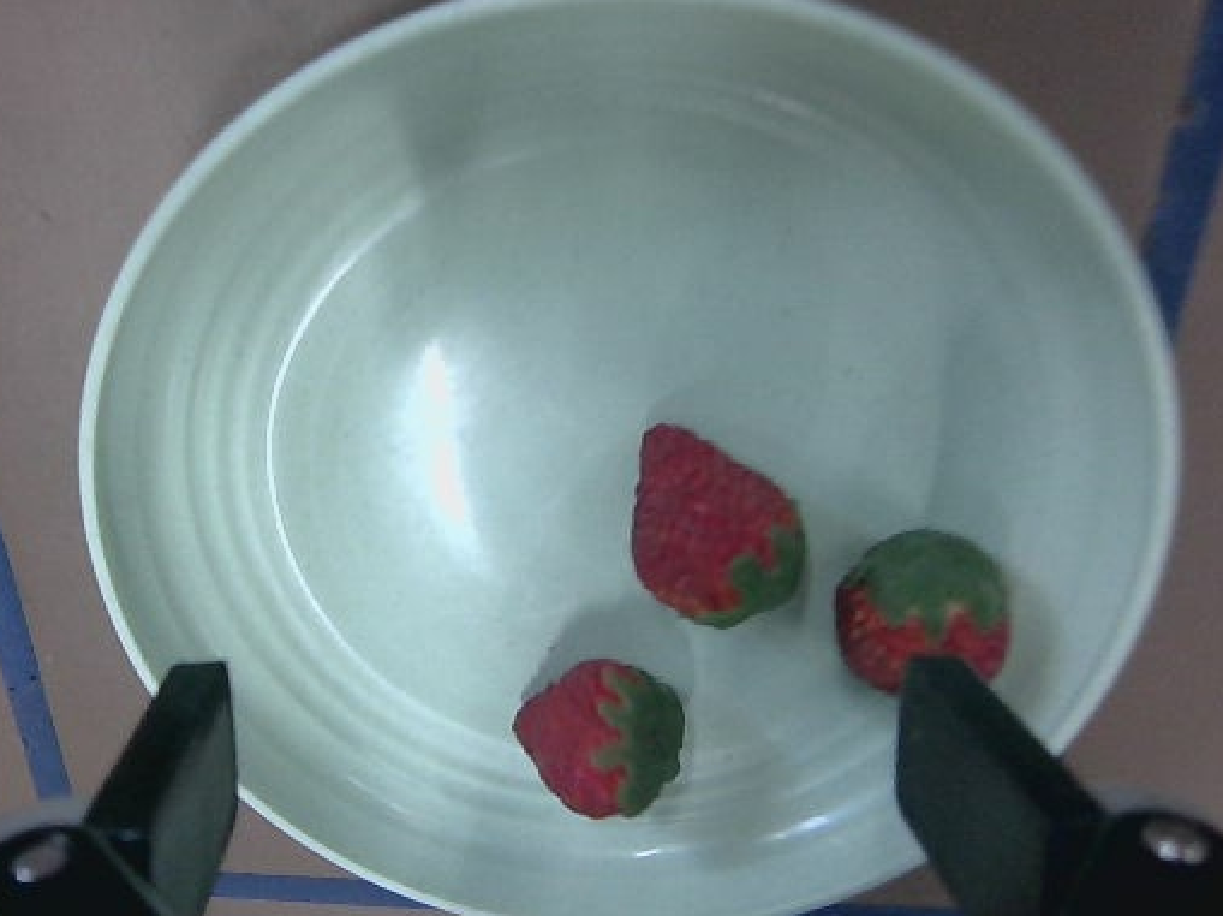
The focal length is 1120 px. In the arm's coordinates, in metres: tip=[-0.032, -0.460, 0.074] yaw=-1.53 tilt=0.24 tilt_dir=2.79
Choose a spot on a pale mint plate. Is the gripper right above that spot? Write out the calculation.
Pale mint plate: pixel (556, 215)
Where the gripper would land: (580, 468)
Error right in the image: about -0.005 m
Error up in the image: about 0.051 m
Image right, in the arm's axes = (cos(yaw), sin(yaw)) = (cos(-1.53), sin(-1.53)) = (0.041, -0.999)
Image up, in the arm's axes = (-sin(yaw), cos(yaw)) = (0.999, 0.041)
Move = error right * image right + error up * image up = -0.005 * (0.041, -0.999) + 0.051 * (0.999, 0.041) = (0.051, 0.007) m
Goal = tip + move = (-0.032, -0.460) + (0.051, 0.007) = (0.019, -0.453) m
Distance to move = sqrt(0.051^2 + 0.007^2) = 0.051 m
Lined up (within 0.02 m)? 0.051 >= 0.02, so no
